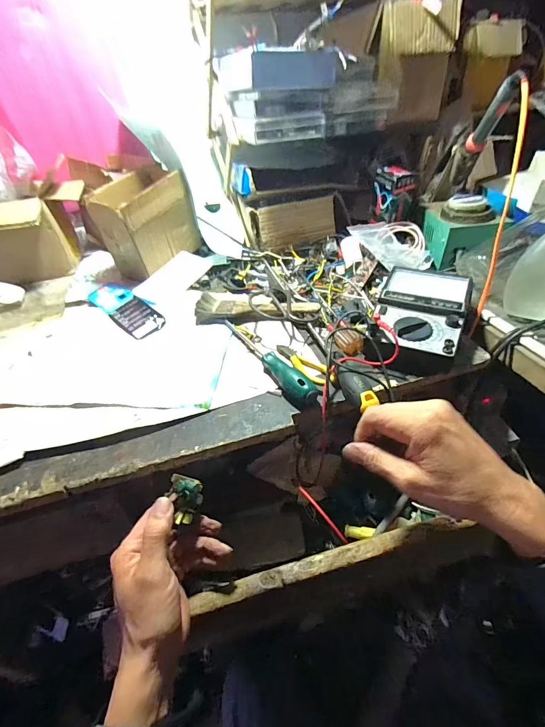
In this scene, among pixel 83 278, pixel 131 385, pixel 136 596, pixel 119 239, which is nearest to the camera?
pixel 136 596

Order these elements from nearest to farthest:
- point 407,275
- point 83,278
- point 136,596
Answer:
1. point 136,596
2. point 407,275
3. point 83,278

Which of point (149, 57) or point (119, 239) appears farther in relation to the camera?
point (149, 57)

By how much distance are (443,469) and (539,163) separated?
0.658 m

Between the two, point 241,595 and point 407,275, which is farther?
point 407,275

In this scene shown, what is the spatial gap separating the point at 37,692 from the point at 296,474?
2.520ft

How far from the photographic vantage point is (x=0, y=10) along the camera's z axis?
589 mm

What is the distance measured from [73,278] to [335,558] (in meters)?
0.654

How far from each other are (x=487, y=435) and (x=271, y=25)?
2.858 ft

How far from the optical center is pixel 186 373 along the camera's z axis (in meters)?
0.476

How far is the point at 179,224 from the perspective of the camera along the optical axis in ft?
2.165

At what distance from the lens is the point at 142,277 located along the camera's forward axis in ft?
2.162

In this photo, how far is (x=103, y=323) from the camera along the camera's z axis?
580 mm

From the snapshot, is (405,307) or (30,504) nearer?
(30,504)

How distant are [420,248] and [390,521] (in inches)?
17.07

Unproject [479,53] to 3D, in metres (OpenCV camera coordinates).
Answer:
(0.366, -0.547, 0.643)

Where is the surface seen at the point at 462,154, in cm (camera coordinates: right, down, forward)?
(28.5, -31.3, 54.5)

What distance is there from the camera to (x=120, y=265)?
0.662 metres

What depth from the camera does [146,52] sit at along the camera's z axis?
2.315ft

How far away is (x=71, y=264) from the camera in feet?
2.338

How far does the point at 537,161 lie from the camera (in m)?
0.644

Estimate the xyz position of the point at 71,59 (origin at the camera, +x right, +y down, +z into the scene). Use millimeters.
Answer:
(-374, -566, 677)

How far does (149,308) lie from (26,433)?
0.820 ft
